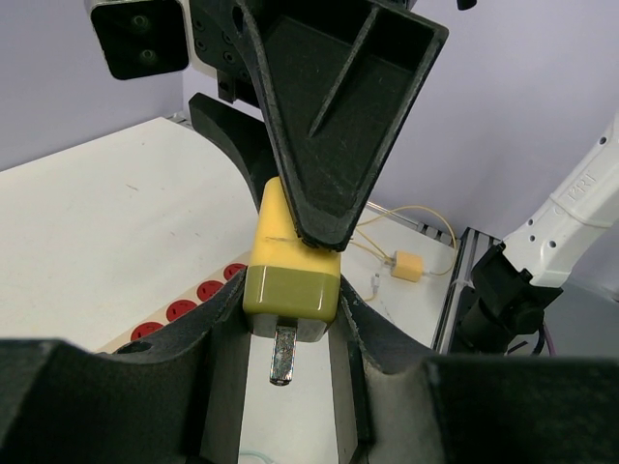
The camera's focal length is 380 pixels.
[request] Guess how far the spot at pixel (485, 148) is from the lens. Use inches. Answer in a sentence.
[reply] The spot at pixel (485, 148) is at a depth of 26.1 in.
[request] Between the spot at pixel (365, 251) and the spot at pixel (485, 148), what's the distance? Use inches. Answer in a sentence.
[reply] The distance of the spot at pixel (365, 251) from the spot at pixel (485, 148) is about 11.2 in.
[request] distance camera the spot at pixel (367, 28)
Use inches. Answer in a sentence.
[reply] The camera sees the spot at pixel (367, 28) at a depth of 4.7 in.
[request] What is the depth value of the spot at pixel (412, 203)? Use inches. Answer in a sentence.
[reply] The estimated depth of the spot at pixel (412, 203) from the camera is 30.6 in.
[request] From this vantage point, how far off is the spot at pixel (147, 235)? Use inches. Answer in a sentence.
[reply] In camera coordinates, the spot at pixel (147, 235) has a depth of 21.7 in.
